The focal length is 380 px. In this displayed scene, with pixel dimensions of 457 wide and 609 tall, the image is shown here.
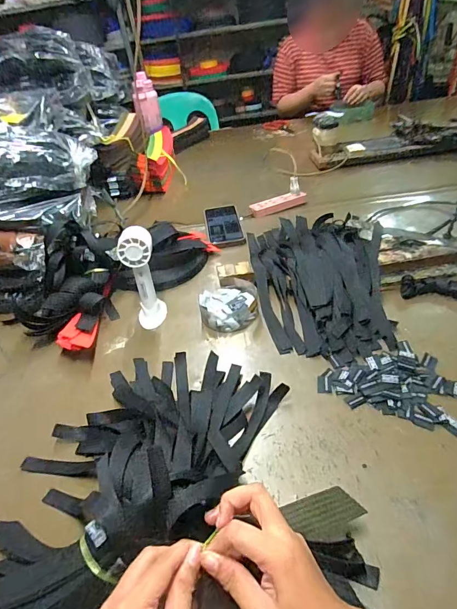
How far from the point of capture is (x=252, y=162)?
124.8cm

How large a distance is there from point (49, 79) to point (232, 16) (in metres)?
1.88

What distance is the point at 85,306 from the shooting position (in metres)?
0.64

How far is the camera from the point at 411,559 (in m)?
0.36

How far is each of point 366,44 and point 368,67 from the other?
0.292 feet

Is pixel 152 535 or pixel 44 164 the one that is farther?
pixel 44 164

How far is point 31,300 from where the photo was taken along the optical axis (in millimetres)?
679

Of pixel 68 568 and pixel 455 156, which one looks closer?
pixel 68 568

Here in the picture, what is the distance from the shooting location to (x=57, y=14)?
2191 mm

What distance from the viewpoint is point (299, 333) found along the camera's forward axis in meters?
0.59

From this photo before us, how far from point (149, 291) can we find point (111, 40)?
2.27 metres

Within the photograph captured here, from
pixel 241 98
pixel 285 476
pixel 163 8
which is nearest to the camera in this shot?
pixel 285 476

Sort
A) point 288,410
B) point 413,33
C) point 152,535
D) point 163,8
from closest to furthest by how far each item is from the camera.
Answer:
point 152,535, point 288,410, point 413,33, point 163,8

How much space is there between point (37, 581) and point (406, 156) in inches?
48.82

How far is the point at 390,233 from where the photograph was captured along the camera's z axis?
72.1 centimetres

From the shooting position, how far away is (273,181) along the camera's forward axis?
1.08 m

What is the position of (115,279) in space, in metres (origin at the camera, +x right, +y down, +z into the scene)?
(-0.217, -0.048, 0.726)

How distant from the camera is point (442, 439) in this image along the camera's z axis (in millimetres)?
447

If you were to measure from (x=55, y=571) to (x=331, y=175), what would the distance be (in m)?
1.11

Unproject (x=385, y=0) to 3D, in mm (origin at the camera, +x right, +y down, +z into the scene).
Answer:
(913, -1772, 2197)

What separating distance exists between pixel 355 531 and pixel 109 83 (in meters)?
1.42

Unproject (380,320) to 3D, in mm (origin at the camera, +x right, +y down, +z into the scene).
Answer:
(238, 25, 592)

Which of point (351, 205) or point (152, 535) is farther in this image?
point (351, 205)
